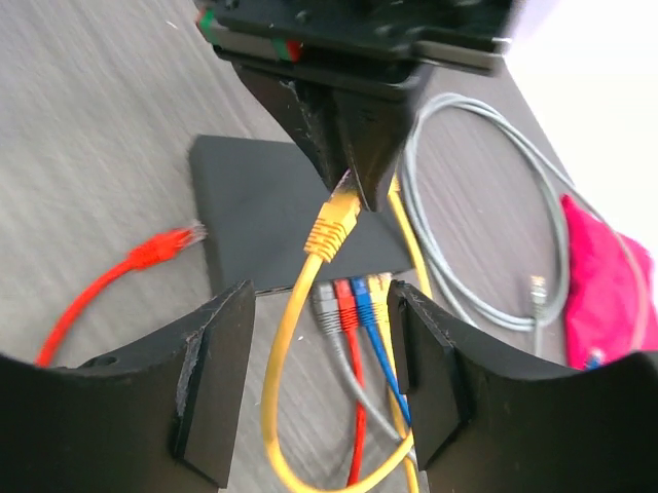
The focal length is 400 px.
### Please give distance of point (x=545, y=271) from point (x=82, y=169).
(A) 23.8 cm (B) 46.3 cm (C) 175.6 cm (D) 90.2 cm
(B) 46.3 cm

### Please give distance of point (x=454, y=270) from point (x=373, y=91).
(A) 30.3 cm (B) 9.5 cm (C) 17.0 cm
(A) 30.3 cm

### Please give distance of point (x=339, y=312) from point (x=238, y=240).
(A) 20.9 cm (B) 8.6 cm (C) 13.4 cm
(B) 8.6 cm

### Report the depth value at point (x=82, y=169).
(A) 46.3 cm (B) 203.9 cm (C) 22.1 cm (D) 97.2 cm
(C) 22.1 cm

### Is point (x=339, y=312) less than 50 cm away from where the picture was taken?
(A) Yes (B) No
(A) Yes

